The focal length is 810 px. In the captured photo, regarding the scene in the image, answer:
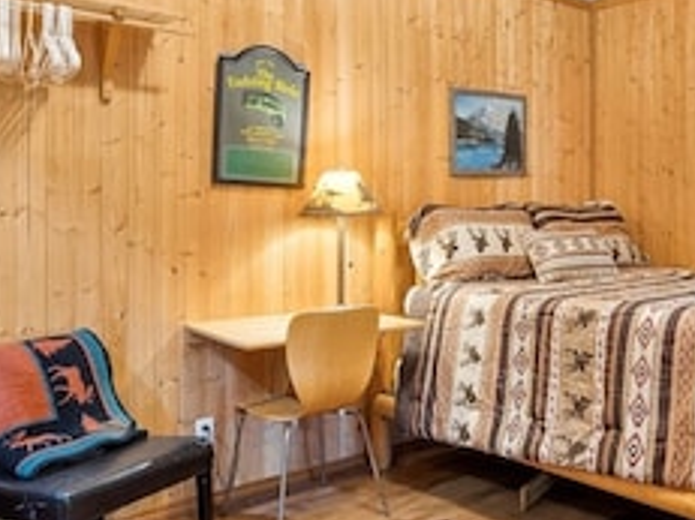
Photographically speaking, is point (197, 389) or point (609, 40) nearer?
point (197, 389)

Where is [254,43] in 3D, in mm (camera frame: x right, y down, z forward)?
(-354, -936, 3661)

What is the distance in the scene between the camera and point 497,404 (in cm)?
306

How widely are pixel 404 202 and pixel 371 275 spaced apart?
400 millimetres

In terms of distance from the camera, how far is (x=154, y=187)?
137 inches

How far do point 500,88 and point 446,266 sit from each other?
1284 mm

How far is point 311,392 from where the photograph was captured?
10.1ft

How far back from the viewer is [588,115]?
15.5 ft

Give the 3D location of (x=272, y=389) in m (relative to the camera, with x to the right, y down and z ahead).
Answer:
(-0.27, 0.55, 3.73)

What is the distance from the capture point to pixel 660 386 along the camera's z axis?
244 centimetres

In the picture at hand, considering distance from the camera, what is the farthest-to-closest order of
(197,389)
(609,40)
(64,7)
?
(609,40), (197,389), (64,7)

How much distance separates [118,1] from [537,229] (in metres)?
2.10

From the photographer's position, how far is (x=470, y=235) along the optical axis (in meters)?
3.74

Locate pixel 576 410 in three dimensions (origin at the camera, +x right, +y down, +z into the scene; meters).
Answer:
(0.80, 0.52, 2.74)

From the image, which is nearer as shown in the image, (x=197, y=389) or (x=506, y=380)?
(x=506, y=380)

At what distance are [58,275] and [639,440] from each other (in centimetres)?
217

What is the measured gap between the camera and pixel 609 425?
8.54 feet

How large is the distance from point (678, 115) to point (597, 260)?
1.08 metres

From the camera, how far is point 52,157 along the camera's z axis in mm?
3296

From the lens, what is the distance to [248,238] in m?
3.70

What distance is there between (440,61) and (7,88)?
6.35 feet

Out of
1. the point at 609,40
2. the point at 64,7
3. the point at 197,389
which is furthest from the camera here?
the point at 609,40
